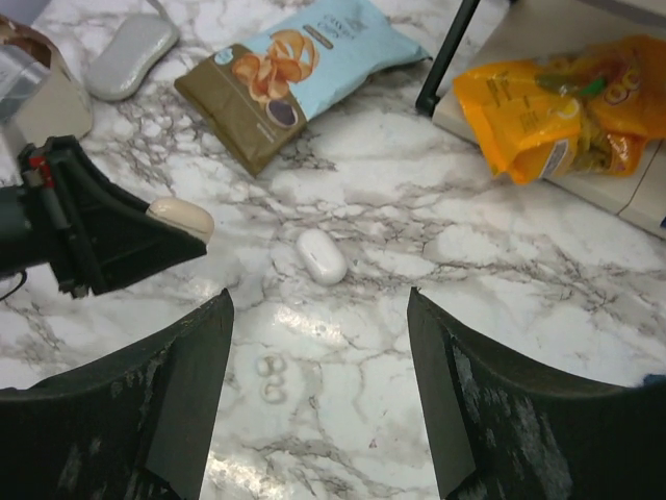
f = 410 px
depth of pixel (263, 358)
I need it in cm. 42.2
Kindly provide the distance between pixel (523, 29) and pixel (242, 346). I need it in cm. 51.1
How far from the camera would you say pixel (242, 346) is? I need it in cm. 43.1
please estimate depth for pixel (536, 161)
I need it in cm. 39.0
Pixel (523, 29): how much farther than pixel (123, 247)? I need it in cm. 21.5
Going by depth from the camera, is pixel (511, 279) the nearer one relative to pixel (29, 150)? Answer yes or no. no
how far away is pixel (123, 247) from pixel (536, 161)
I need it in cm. 36.9
